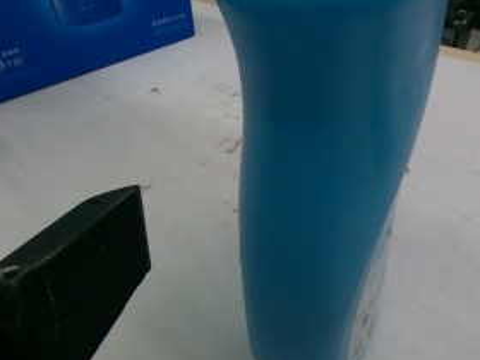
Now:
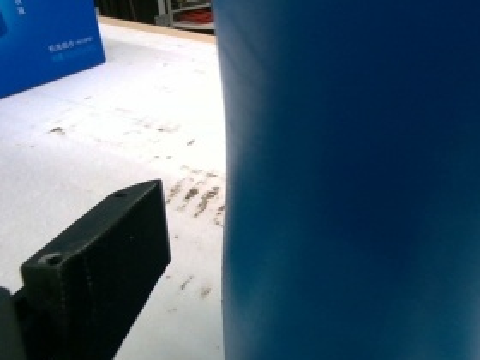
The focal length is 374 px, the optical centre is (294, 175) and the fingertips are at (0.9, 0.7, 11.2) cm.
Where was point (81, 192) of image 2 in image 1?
[170, 138]
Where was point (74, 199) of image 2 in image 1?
[164, 142]
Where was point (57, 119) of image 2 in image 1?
[156, 81]
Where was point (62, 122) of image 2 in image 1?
[159, 84]
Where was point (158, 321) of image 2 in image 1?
[213, 232]
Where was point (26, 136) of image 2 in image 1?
[134, 93]
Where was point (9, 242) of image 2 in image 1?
[119, 167]
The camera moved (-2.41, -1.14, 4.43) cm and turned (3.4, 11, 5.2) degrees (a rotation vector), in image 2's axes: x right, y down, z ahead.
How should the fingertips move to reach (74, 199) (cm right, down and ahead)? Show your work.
Match in image 1: (164, 142)
Lens distortion: small
Corrected for the turn = (164, 142) rotated by (-3.4, -11, -5.2) degrees = (75, 179)
Shift in y = 179 - 199 = -20 px
Pixels from centre = 179 - 175 = 4 px
Depth = (focal length * move down - pixels from centre * move ahead) / shift = (374 * (-1.14) - 4 * 4.43) / (-20) = (-426.36 - 17.72) / (-20) = -444.08 / (-20) = 22.2 cm
Right of the camera = (x - centre x) * depth / focal length = (74 - 294) * 22.2 / 374 = -13.1 cm
Down from the camera = (y - centre y) * depth / focal length = (199 - 175) * 22.2 / 374 = 1.4 cm
From the fingertips = (right, down, depth) - fingertips = (-13.1, 1.4, 22.2) - (0.9, 0.7, 11.2) = (-14.0, 0.7, 11.0) cm
If I closed now, would that point be between the fingertips? no
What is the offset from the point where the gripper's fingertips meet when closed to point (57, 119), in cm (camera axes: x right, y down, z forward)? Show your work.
Match in image 1: (156, 81)
Lens distortion: small
Corrected for the turn = (156, 81) rotated by (-3.4, -11, -5.2) degrees = (62, 114)
Shift in x = 62 - 57 = 5 px, too small to triangulate
Depth ~ 29.0 cm
Right of the camera ~ -18.5 cm
Down from the camera ~ -4.5 cm
From the fingertips = (right, down, depth) - fingertips = (-18.5, -4.5, 29.0) - (0.9, 0.7, 11.2) = (-19.4, -5.2, 17.8) cm
If I closed now, would that point be between the fingertips? no
